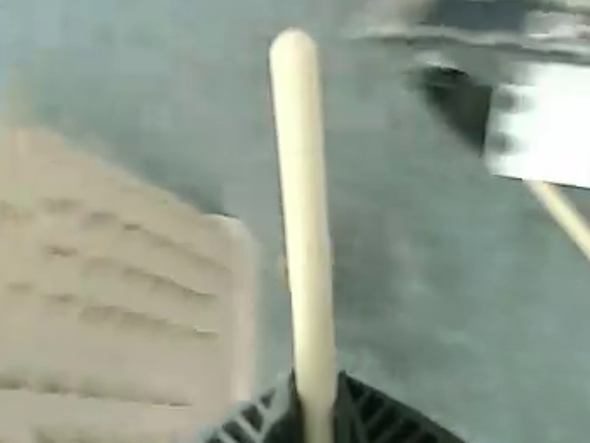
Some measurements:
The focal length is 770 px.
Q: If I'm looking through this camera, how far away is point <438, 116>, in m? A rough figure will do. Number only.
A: 0.28
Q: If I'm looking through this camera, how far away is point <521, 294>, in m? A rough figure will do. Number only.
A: 0.26
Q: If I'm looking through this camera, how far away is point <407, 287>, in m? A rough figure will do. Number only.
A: 0.27
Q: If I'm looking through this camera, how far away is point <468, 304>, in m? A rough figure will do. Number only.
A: 0.27
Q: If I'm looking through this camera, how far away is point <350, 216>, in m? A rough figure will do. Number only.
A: 0.28
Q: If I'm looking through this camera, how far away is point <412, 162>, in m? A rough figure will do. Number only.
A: 0.28
